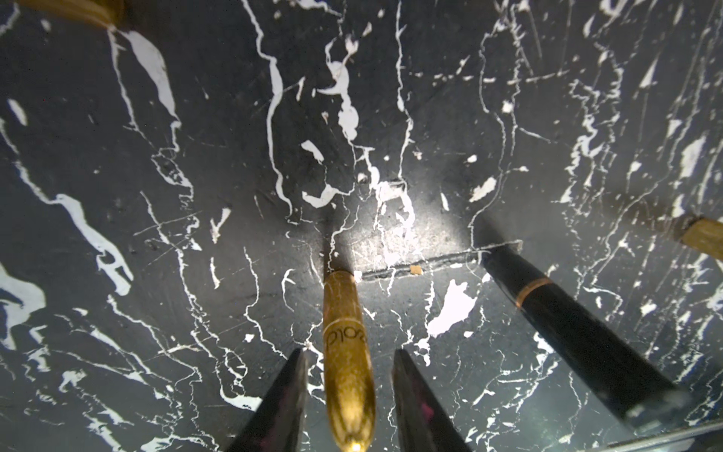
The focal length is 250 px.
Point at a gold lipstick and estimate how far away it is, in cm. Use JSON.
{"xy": [341, 313], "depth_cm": 11.1}
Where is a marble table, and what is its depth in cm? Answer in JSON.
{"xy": [196, 157], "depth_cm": 10.7}
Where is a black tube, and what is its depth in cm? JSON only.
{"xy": [567, 324], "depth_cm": 10.0}
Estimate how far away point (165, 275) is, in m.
0.13
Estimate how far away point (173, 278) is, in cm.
12.9
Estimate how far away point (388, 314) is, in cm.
15.4
